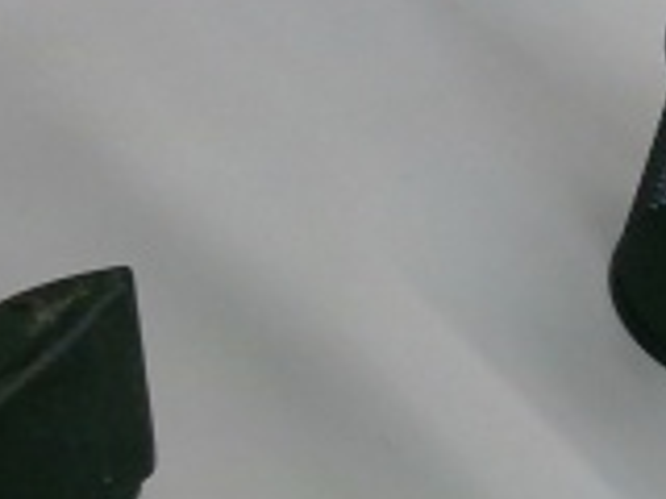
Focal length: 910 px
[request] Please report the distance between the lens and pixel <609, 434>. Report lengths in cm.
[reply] 25.8 cm.
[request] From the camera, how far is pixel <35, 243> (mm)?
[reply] 314 mm.
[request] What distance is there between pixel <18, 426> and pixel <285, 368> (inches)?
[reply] 8.3 in.
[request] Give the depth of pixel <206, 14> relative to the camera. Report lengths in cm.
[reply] 40.1 cm.
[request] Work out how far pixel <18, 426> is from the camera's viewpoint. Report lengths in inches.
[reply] 2.7 in.
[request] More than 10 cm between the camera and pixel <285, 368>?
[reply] Yep.
